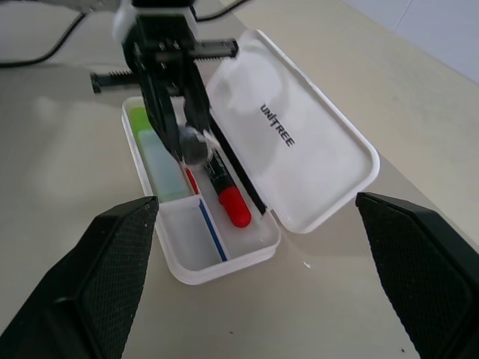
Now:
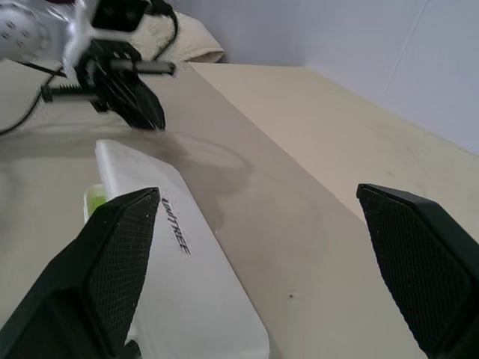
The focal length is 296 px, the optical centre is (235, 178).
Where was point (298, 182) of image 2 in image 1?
hidden
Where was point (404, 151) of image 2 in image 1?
[410, 78]
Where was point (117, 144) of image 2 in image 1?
hidden
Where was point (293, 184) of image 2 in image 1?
hidden
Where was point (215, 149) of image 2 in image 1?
hidden
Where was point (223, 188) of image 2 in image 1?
hidden
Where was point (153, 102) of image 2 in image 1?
moved
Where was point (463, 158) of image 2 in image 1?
[463, 86]
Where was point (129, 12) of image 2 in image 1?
out of view
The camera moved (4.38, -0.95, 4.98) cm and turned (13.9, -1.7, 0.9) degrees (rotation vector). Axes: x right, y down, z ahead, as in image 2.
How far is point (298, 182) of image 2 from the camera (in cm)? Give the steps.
In image 1: hidden, so can't triangulate
Depth by eye ≈ 35.2 cm
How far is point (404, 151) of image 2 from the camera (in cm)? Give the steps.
In image 1: (410, 78)
Lens distortion: small
Corrected for the turn = (410, 78) rotated by (-13.9, 1.7, -0.9) degrees = (412, 150)
Shift in x = 412 - 404 = 8 px, too small to triangulate
Depth by eye ≈ 47.3 cm
